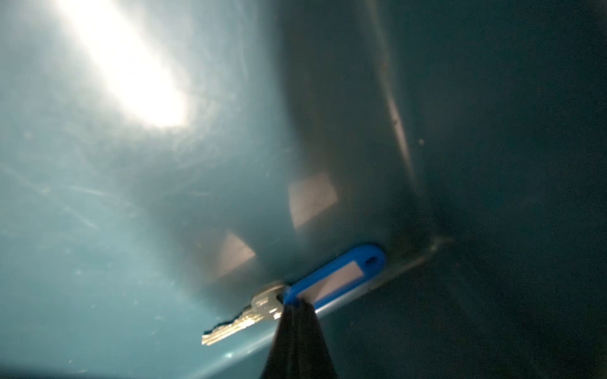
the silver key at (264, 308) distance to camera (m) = 0.10
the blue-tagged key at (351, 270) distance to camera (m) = 0.09
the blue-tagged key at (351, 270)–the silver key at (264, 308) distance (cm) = 4
